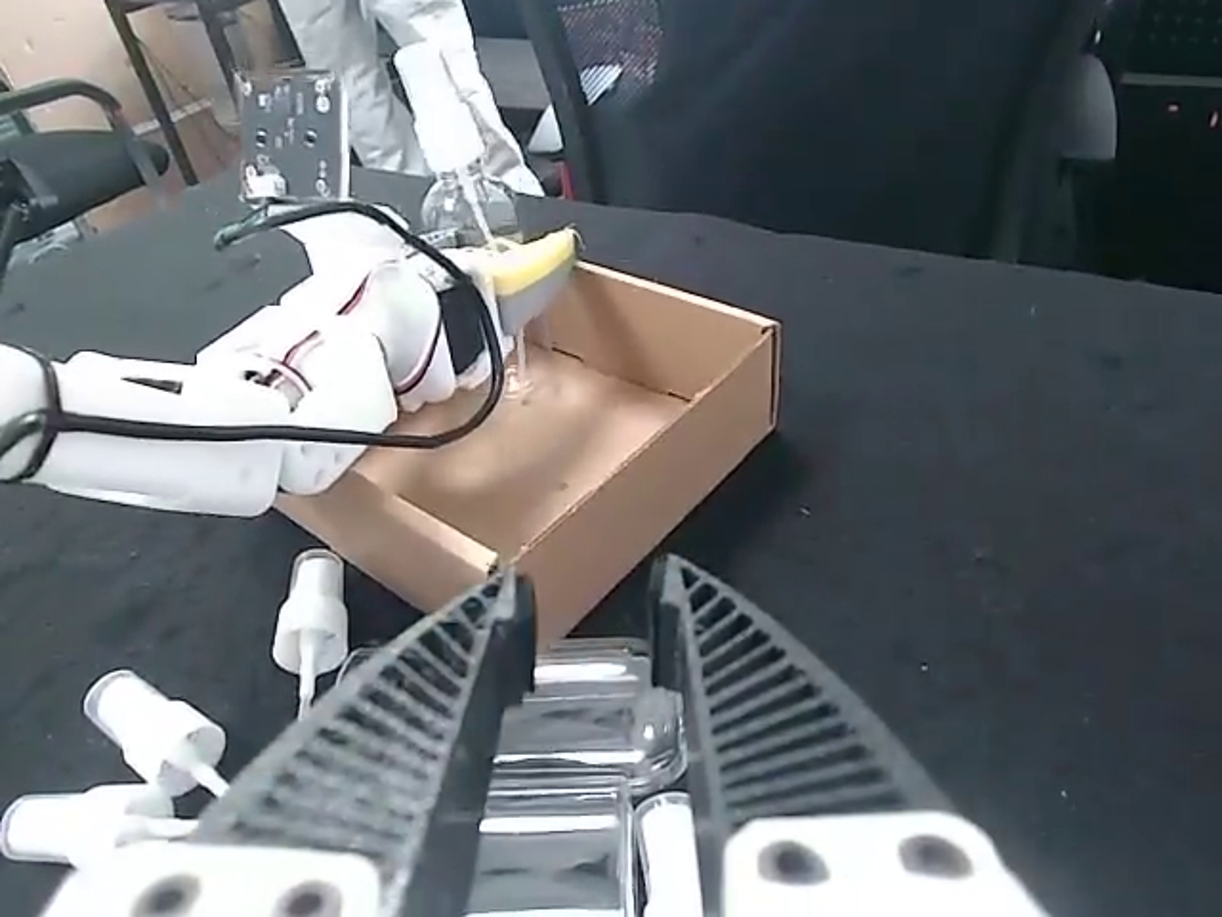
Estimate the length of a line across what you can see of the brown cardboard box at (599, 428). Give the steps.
Physical span ≈ 16.7 cm
Edge pixels: (393, 590), (745, 314)
Apparent span = √((745 − 393)² + (590 − 314)²) = 447 px
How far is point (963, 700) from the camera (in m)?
0.245
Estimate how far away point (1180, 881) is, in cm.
20.5
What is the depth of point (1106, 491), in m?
0.298
